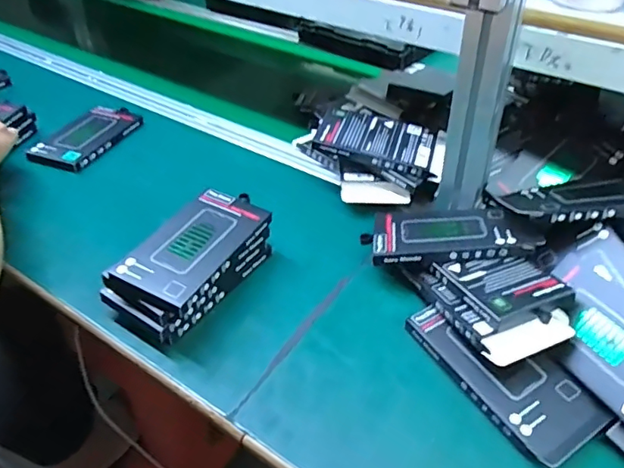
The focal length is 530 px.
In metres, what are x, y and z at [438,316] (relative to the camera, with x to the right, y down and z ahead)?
(0.110, 0.070, 0.458)

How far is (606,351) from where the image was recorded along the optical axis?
0.40 meters

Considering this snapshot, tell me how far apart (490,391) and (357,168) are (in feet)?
0.93

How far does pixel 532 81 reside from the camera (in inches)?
24.63

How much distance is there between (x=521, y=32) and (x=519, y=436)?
0.33 m

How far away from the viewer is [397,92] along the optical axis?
665 mm

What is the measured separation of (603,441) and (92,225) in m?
0.55

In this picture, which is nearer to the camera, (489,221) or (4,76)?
(489,221)

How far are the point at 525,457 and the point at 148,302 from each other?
1.006 feet

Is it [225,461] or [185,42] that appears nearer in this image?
[225,461]

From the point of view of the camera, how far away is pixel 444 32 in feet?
1.61

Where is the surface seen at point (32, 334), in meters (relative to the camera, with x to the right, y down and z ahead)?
(-0.296, 0.104, 0.594)

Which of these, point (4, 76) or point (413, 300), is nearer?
point (413, 300)

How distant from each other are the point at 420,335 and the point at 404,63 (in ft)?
1.87

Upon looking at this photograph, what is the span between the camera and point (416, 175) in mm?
556

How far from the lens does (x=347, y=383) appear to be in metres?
0.44

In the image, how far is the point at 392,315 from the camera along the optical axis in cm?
47.4

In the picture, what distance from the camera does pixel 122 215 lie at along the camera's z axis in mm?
649

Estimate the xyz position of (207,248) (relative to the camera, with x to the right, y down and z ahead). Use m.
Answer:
(-0.091, 0.011, 0.472)

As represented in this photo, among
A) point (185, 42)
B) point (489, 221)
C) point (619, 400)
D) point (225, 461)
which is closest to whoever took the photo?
point (619, 400)

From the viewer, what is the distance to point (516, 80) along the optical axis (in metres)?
0.64

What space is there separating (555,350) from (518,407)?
61 mm

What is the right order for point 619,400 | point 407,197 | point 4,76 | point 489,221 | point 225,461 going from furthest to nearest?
point 225,461 → point 4,76 → point 407,197 → point 489,221 → point 619,400
